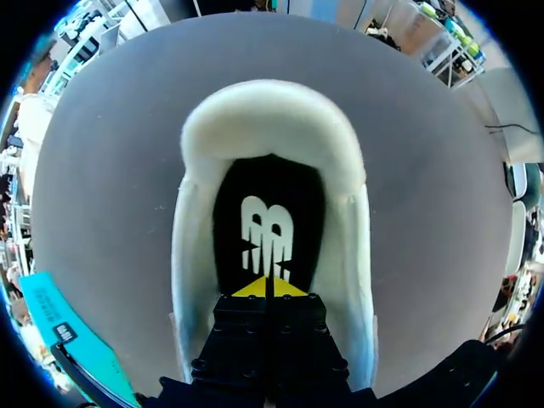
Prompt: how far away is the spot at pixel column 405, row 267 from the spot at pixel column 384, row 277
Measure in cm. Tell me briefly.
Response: The distance is about 2.9 centimeters.

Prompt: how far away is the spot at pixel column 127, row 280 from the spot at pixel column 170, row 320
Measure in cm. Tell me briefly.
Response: The distance is about 7.0 centimeters.

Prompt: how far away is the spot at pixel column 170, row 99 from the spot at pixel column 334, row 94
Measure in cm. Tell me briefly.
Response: The distance is about 18.4 centimeters.

